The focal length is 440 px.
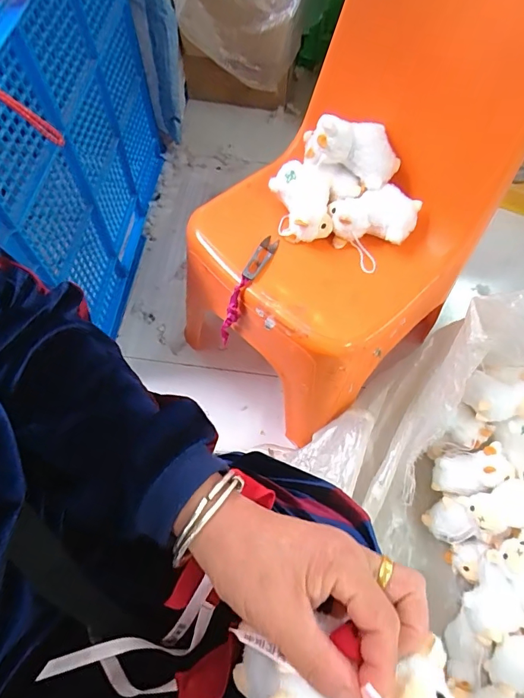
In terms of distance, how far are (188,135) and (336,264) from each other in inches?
28.95

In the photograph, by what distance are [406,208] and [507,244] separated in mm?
573

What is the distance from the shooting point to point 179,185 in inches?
42.21

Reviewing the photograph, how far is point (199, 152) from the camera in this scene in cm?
114.0

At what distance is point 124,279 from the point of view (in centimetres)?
91.7

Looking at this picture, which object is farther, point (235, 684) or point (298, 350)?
point (298, 350)

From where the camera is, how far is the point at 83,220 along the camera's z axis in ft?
2.409

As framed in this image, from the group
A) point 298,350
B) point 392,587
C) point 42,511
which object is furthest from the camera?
point 298,350

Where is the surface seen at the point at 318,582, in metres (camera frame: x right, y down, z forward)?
(0.030, 0.127, 0.236)

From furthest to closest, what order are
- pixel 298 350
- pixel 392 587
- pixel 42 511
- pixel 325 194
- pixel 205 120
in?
pixel 205 120 → pixel 325 194 → pixel 298 350 → pixel 42 511 → pixel 392 587

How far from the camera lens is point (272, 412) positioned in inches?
33.57

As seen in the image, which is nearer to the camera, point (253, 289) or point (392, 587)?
point (392, 587)

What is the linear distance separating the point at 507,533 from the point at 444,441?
0.541 feet

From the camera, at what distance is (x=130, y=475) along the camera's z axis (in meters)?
0.293

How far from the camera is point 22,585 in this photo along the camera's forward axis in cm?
31.8

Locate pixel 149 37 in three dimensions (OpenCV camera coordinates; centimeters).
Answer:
(-21.6, -59.9, 83.6)

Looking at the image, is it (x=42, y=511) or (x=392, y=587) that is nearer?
(x=392, y=587)

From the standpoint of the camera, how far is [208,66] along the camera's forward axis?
1.069m

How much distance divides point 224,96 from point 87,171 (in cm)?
61.9

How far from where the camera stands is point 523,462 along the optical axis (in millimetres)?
714

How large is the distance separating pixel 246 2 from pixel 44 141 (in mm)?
637

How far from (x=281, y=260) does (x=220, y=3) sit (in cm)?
67.7

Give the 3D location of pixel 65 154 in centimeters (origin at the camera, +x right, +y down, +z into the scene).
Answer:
(-29.2, -29.0, 64.8)
